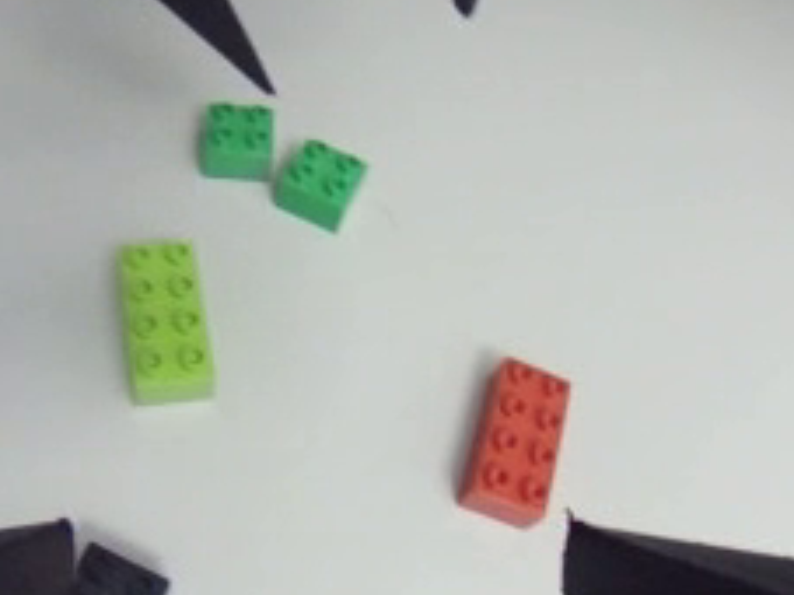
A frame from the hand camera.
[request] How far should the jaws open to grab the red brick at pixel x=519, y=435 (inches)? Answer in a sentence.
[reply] The width across the red brick at pixel x=519, y=435 works out to 1.4 inches.
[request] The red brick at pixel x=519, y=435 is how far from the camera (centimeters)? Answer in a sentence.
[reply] From the lens, the red brick at pixel x=519, y=435 is about 30.8 centimeters away.
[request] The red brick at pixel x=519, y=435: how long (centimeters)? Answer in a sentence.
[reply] Judging from the image, the red brick at pixel x=519, y=435 is about 6.5 centimeters long.
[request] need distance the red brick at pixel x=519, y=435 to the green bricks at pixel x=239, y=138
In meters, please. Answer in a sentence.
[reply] Between the red brick at pixel x=519, y=435 and the green bricks at pixel x=239, y=138, the distance is 0.182 meters.
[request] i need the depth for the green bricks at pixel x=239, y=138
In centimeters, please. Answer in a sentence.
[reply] Along the camera's viewing axis, the green bricks at pixel x=239, y=138 is 35.7 centimeters out.
